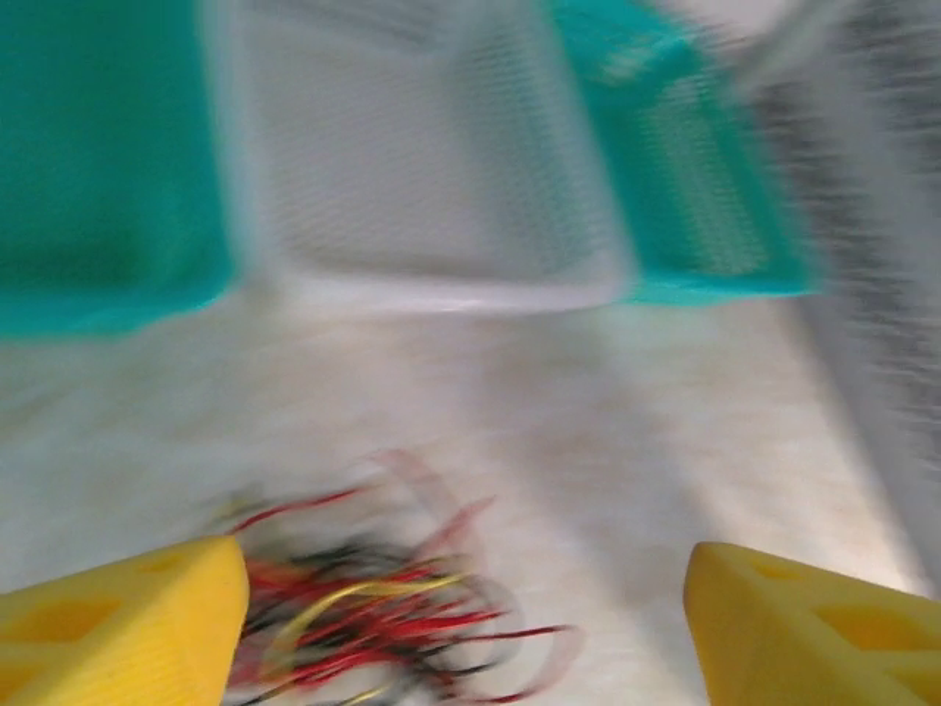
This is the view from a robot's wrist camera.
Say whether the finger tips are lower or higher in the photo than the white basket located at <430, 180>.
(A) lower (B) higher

A

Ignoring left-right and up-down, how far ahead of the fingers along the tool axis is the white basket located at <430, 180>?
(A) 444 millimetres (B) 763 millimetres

A

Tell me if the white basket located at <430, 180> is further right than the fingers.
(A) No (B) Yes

A

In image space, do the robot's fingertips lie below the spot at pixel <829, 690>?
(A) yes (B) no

B

